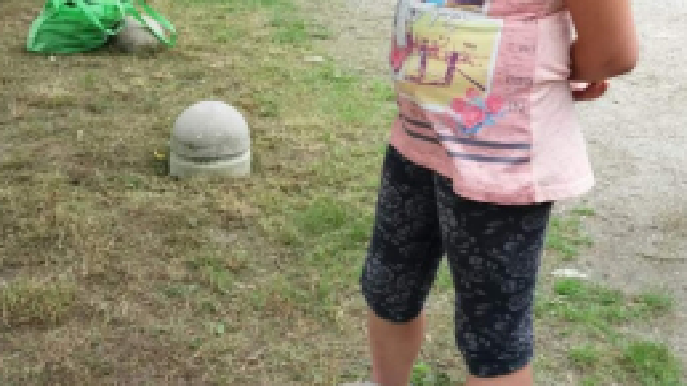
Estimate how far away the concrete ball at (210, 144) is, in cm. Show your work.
Endpoints: (168, 142), (251, 142)
Real span ~ 31.5 cm
Span in the image = 251 - 168 = 83 px
Focal length ~ 1130 px
Distance from the camera = focal length * real span / span in the image = 1130 * 31.5 / 83 = 428.9 cm
